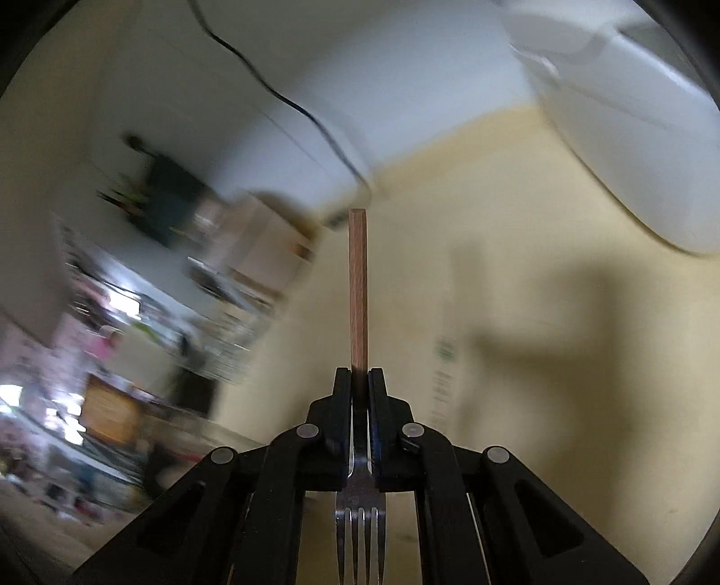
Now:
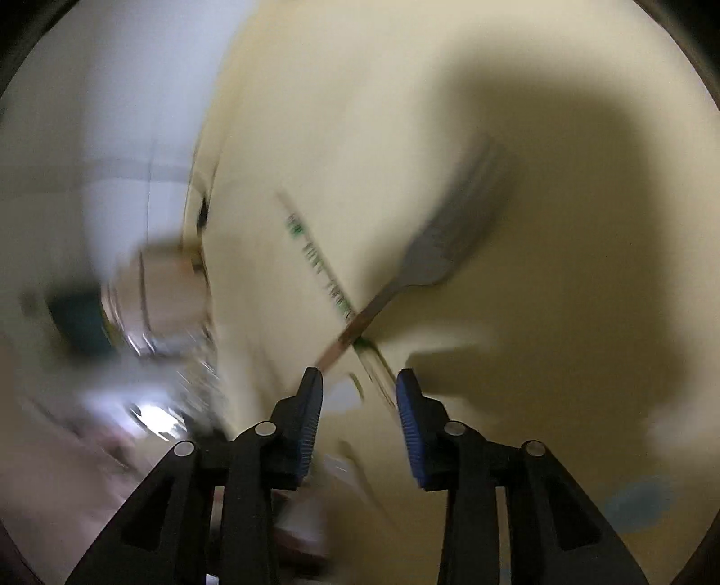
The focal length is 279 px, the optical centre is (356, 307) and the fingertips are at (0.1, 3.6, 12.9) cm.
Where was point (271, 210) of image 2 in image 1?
[432, 299]
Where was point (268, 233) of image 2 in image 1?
[416, 311]
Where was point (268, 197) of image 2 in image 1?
[438, 291]
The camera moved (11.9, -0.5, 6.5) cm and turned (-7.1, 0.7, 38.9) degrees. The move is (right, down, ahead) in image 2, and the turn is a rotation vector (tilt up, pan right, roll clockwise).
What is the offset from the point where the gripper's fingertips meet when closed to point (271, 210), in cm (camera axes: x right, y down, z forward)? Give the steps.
In image 1: (432, 299)
Lens distortion: too large to triangulate
Estimated depth ≈ 22.0 cm
Right of the camera ≈ -7.2 cm
Down from the camera ≈ -8.2 cm
From the fingertips = (right, down, depth) − fingertips = (-7.2, -8.2, 22.0) − (0.1, 3.6, 12.9) = (-7.3, -11.8, 9.1) cm
Between the fingers? no
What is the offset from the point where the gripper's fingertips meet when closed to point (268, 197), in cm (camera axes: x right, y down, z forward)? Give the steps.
In image 1: (438, 291)
Lens distortion: too large to triangulate
Estimated depth ≈ 22.4 cm
Right of the camera ≈ -7.7 cm
Down from the camera ≈ -9.6 cm
From the fingertips = (right, down, depth) − fingertips = (-7.7, -9.6, 22.4) − (0.1, 3.6, 12.9) = (-7.8, -13.2, 9.5) cm
Between the fingers? no
